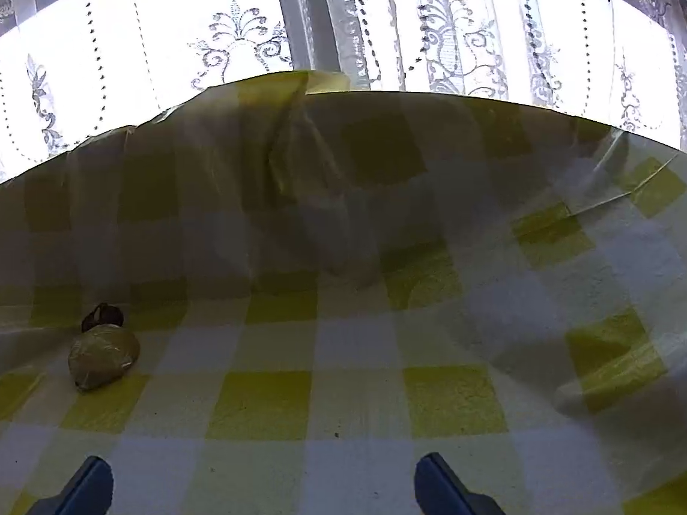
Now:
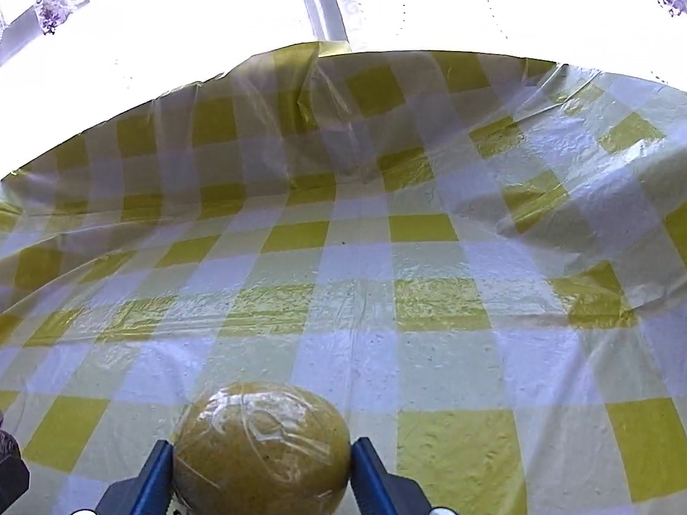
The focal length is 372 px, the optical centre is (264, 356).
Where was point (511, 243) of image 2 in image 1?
[578, 431]
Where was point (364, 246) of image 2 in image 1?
[371, 446]
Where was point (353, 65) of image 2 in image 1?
[353, 109]
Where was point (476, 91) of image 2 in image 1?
[519, 160]
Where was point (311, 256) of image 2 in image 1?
[286, 462]
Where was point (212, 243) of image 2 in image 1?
[138, 394]
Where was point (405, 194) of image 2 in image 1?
[420, 318]
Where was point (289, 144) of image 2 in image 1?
[253, 225]
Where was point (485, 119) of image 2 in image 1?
[530, 203]
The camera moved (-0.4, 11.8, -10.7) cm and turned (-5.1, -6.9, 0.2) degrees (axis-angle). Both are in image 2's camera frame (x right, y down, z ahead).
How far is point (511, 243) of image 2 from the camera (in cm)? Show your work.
Match in image 1: (578, 431)
Lens distortion: too large to triangulate
Depth ≈ 23.7 cm
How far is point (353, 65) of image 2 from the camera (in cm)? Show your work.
Match in image 1: (353, 109)
Lens distortion: too large to triangulate
Depth ≈ 31.8 cm
